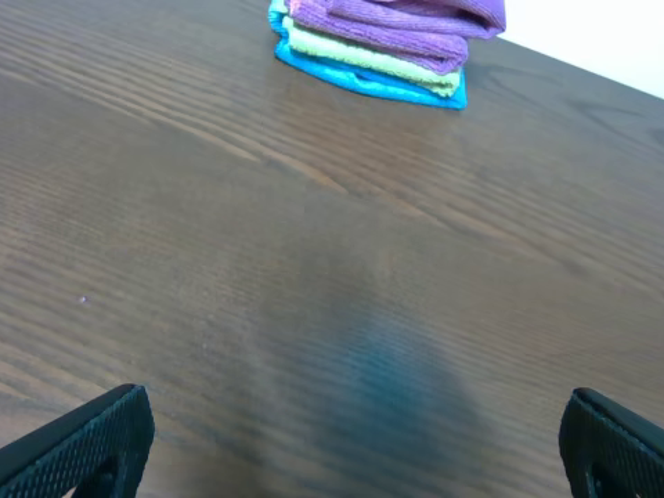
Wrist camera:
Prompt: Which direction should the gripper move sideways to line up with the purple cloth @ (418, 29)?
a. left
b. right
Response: b. right

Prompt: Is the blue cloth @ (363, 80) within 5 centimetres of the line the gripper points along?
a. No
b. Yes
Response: b. Yes

